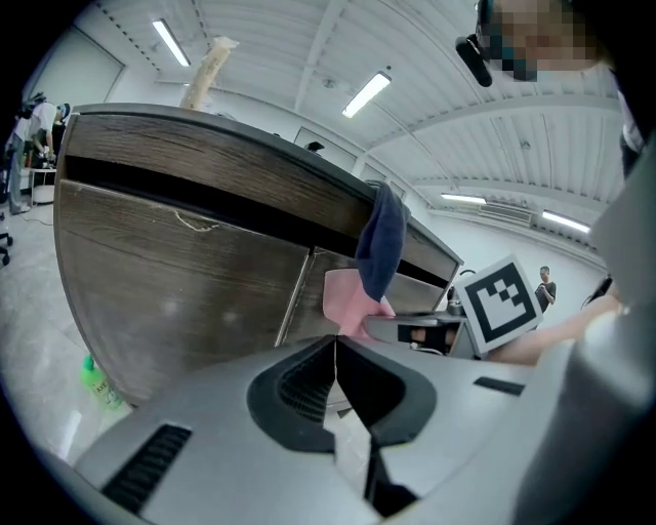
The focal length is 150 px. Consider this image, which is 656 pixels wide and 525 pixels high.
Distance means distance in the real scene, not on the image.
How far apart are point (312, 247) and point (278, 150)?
0.110 meters

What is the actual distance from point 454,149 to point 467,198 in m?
1.304

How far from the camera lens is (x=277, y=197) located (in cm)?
14.1

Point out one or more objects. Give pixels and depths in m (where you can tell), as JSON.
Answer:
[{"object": "cabinet doors", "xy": [174, 296]}, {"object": "pink cloth", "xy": [350, 296], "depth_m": 0.216}, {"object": "blue towel", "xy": [381, 246], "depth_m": 0.155}]

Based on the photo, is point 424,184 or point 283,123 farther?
point 424,184

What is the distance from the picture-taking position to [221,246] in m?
0.140

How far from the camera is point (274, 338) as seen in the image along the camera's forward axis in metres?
0.211

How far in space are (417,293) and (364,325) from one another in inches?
6.81

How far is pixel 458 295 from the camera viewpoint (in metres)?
0.111

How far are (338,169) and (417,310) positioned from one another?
13.44 inches

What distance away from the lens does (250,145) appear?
0.373 ft

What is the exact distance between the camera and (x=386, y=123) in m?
2.270

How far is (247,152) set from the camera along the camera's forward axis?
0.378ft

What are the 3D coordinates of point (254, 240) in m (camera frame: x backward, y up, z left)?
(-0.152, 0.023, 0.079)

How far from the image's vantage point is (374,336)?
0.187m

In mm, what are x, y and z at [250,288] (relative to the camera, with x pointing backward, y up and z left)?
(-169, -30, 94)

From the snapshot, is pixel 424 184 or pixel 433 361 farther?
pixel 424 184

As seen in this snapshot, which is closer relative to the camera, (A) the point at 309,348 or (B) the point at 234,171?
(A) the point at 309,348
